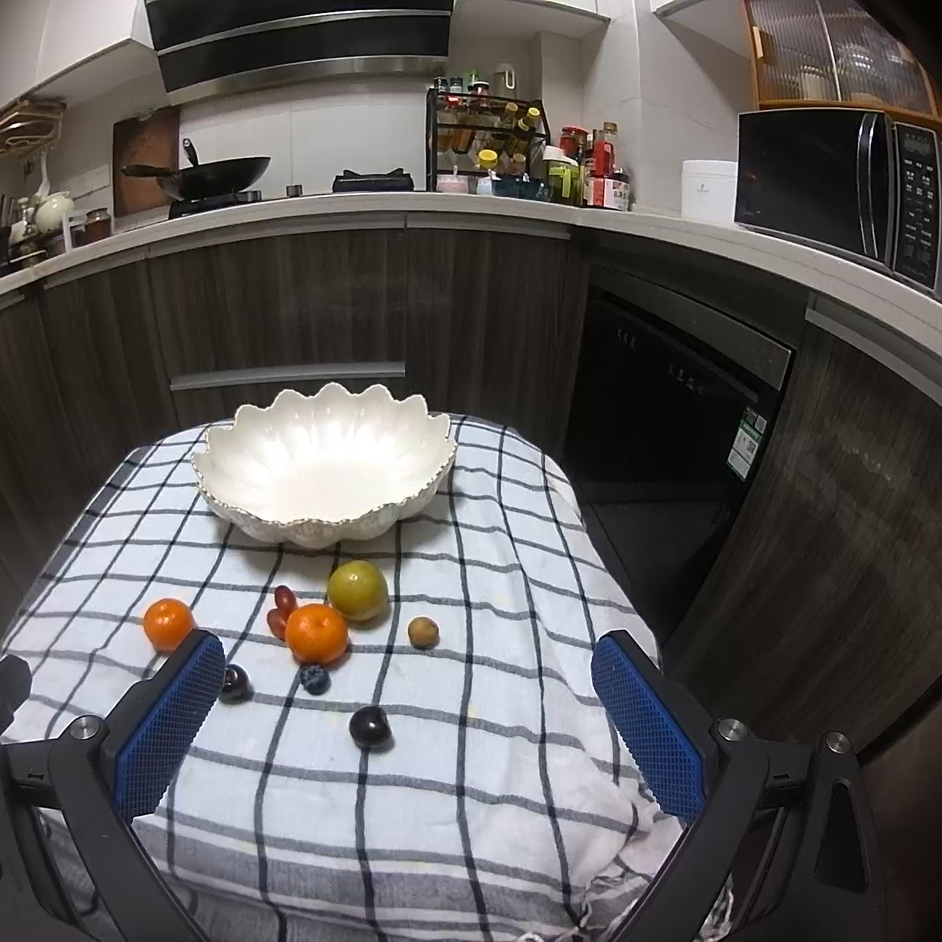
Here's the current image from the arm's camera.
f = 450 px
Moving straight at a fixed speed, which of the green-yellow fruit at pixel (356, 590) or the black wok would take the camera more seconds to touch? Answer in JSON. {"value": "the black wok"}
Suppose the image is mirrored so that its left and right trade places. Is the black wok then on the right or left side? Answer in JSON. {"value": "right"}
